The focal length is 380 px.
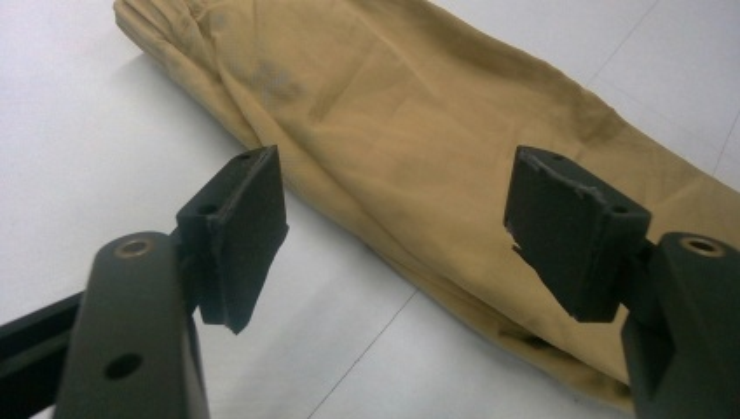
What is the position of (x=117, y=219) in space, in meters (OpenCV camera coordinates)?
(-0.109, 0.004, 0.163)

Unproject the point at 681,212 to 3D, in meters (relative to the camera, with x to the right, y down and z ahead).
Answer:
(0.173, 0.002, 0.206)

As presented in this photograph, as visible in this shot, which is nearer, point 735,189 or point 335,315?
point 335,315

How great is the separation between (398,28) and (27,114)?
0.20 m

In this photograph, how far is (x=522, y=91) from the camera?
0.741 ft

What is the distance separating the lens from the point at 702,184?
215 millimetres

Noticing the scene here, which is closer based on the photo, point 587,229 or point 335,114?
point 587,229

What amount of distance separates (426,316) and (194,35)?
18.2 cm

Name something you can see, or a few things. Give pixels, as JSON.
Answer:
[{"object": "cloth", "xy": [419, 149]}]

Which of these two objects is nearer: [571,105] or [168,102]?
[168,102]

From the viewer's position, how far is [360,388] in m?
0.14

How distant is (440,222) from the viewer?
0.17m

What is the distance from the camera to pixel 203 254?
7.6 cm

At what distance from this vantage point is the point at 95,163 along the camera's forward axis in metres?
0.17

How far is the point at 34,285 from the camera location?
0.14m

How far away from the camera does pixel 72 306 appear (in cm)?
6.7

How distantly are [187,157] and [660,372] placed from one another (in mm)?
191

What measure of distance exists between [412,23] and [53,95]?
7.92 inches
